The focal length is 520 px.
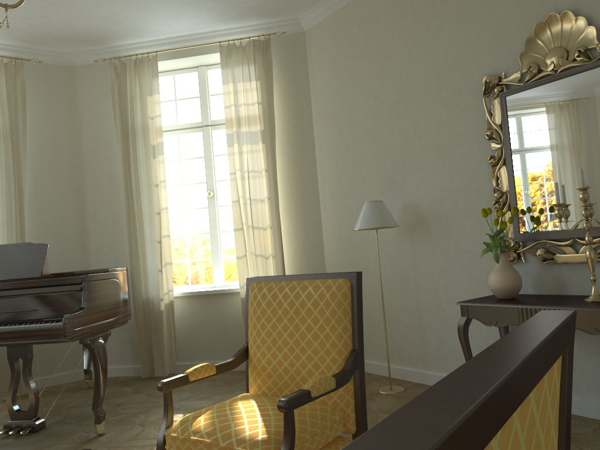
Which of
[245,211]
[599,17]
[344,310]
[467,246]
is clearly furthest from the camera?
[245,211]

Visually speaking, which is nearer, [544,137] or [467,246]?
[544,137]

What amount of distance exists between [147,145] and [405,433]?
18.2ft

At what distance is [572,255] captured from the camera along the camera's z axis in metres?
3.28

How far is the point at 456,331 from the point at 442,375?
1.31ft

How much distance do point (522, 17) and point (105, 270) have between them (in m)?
3.48

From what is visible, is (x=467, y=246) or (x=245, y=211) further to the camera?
(x=245, y=211)

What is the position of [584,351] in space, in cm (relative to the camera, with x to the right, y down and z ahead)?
(180, 80, 329)

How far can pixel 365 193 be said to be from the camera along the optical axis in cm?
484

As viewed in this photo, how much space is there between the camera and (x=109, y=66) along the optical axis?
5.62 meters

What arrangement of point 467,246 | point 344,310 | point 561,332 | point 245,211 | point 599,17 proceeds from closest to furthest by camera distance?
1. point 561,332
2. point 344,310
3. point 599,17
4. point 467,246
5. point 245,211

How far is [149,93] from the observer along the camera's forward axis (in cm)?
550

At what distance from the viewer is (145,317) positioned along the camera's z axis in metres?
5.50

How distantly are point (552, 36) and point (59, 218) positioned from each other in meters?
4.98

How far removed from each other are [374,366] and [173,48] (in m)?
3.84

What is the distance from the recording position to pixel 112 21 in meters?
5.13

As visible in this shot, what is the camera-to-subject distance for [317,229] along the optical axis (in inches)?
212

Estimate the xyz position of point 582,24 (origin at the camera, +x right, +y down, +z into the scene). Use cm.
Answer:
(174, -123, 320)

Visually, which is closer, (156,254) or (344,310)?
(344,310)

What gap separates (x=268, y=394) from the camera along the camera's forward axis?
7.93ft

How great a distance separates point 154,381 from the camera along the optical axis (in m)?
5.27

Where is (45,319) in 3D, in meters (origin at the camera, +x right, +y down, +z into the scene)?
(-1.80, 0.67, 3.68)

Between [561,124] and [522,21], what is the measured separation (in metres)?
0.80
